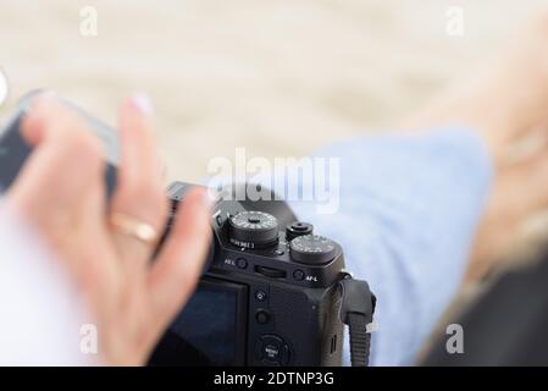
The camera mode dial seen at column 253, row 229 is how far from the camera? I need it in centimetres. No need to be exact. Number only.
64
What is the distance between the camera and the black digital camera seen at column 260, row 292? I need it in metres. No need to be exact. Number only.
0.65
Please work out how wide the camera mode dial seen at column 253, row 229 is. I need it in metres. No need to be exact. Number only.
0.02
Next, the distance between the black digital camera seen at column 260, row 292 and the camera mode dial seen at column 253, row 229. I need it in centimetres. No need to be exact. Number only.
3
